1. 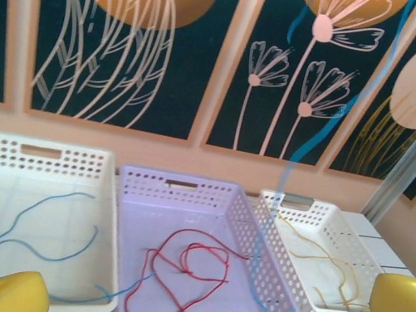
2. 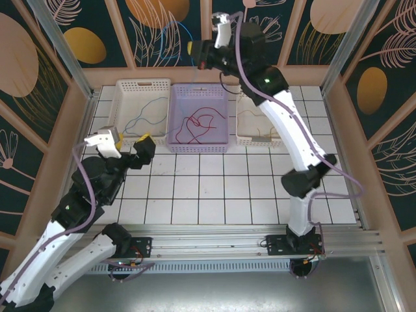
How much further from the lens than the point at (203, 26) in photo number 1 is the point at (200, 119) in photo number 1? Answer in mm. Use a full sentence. The camera's distance to the point at (200, 119) in photo number 1 is greater than its distance to the point at (203, 26) in photo number 1 by 101 mm.
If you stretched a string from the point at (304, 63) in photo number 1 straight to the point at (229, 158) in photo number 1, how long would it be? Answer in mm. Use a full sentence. The 3D distance between the point at (304, 63) in photo number 1 and the point at (229, 158) in photo number 1 comes to 258 mm.
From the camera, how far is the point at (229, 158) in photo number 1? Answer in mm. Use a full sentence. Looking through the camera, the point at (229, 158) in photo number 1 is about 763 mm away.
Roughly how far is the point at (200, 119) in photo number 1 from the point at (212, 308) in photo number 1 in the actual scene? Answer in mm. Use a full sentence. The vector from the point at (200, 119) in photo number 1 to the point at (212, 308) in photo number 1 has a length of 367 mm.
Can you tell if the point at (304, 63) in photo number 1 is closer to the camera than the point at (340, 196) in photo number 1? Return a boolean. True
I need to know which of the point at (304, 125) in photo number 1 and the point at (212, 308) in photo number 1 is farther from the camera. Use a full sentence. Depth comparison of the point at (304, 125) in photo number 1 and the point at (212, 308) in photo number 1: the farther is the point at (304, 125) in photo number 1.
